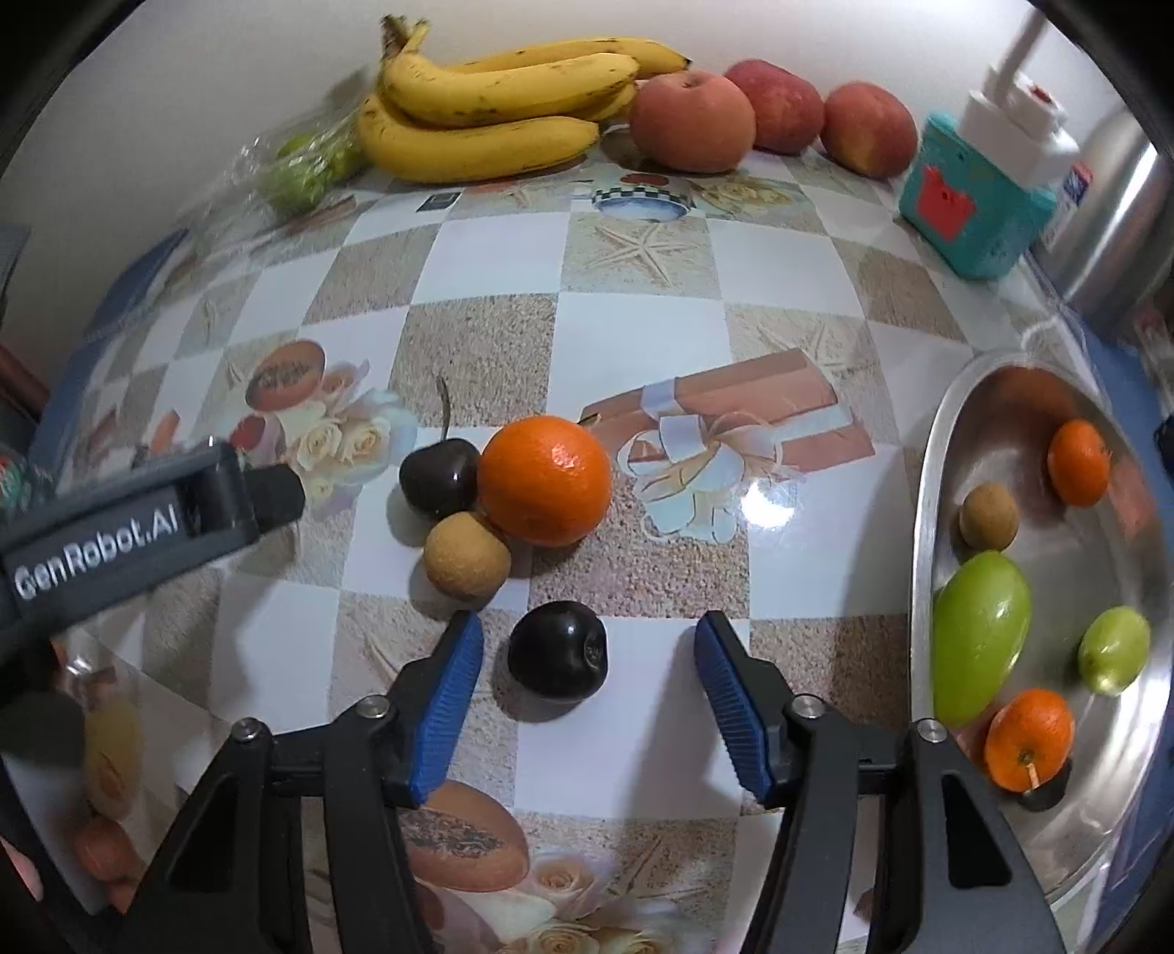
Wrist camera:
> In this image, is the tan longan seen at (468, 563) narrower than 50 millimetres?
Yes.
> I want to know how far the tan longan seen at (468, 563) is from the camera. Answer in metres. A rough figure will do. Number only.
0.12
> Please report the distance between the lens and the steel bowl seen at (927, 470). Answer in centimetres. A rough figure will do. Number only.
10
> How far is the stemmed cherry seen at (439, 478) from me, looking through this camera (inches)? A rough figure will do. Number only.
5
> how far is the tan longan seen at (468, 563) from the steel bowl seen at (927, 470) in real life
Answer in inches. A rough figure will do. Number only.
5
